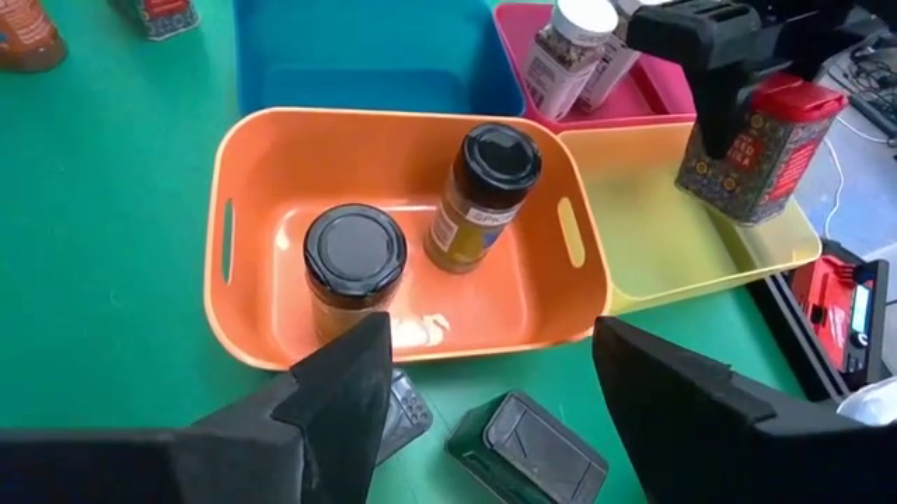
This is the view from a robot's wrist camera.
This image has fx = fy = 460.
lateral gap from the jaws to the tin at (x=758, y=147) (m): 0.176 to the right
gripper-frame up/down to the tin (m): 0.020 up
forward TCP travel left to the tin (m): 0.185
